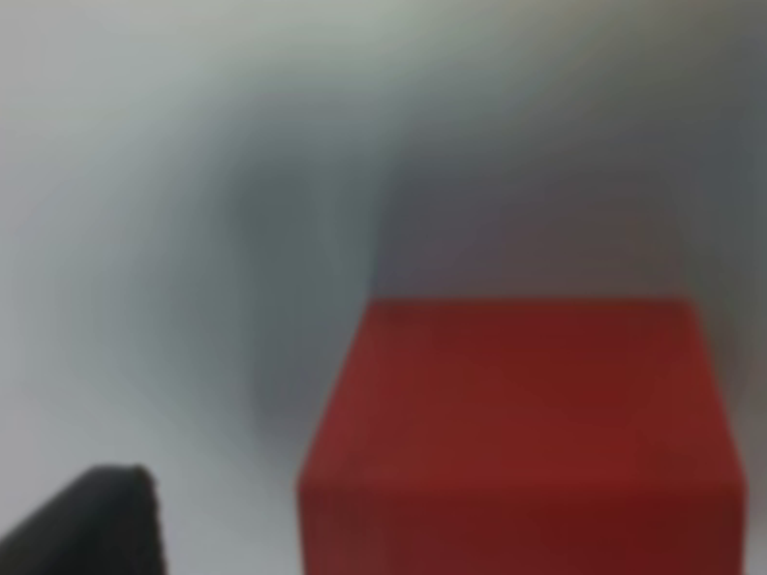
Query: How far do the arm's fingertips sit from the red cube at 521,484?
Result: 1.0 inches
